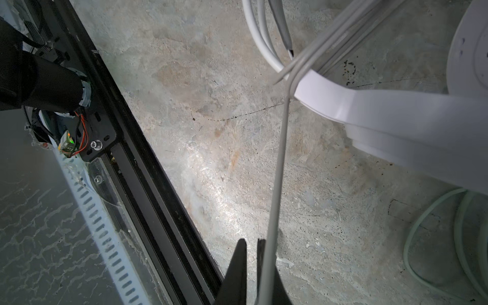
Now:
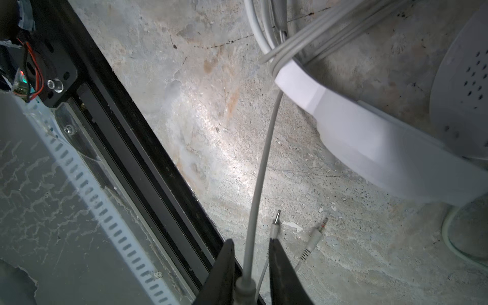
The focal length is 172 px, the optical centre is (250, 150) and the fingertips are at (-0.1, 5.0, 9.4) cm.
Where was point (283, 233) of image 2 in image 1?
[278, 269]
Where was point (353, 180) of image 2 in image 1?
[329, 218]
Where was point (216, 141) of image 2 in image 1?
[221, 188]
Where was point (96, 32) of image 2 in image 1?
[135, 108]
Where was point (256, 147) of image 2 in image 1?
[252, 192]
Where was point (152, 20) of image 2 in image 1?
[178, 101]
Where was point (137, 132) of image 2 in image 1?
[156, 181]
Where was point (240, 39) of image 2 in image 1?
[241, 116]
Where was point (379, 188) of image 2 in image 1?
[351, 224]
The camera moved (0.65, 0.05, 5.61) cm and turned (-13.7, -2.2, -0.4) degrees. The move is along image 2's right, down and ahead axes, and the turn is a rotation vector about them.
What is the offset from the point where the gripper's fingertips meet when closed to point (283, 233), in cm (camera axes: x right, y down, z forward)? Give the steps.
Match in image 1: (278, 269)
Lens distortion: small, but non-square pixels can throw off triangulation
Depth by eye ≈ 19.7 cm
Right of the camera ≈ 3.8 cm
Down from the camera ≈ 9.0 cm
Offset = (right, down, depth) - fingertips = (3.8, 9.0, 19.7) - (-0.1, 5.0, 9.4) = (3.9, 4.0, 10.3) cm
Between the fingers? no
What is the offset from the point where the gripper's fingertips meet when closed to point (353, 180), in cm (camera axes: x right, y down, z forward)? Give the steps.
Match in image 1: (329, 218)
Lens distortion: small, but non-square pixels can throw off triangulation
Depth by eye ≈ 17.2 cm
Right of the camera = (x - centre x) × depth / focal length = (353 - 250) × 17.2 / 172 = 10.3 cm
Down from the camera = (y - centre y) × depth / focal length = (180 - 150) × 17.2 / 172 = 3.0 cm
Offset = (right, down, depth) - fingertips = (10.3, 3.0, 17.2) - (-0.1, 5.0, 9.4) = (10.4, -2.0, 7.8) cm
Between the fingers? no
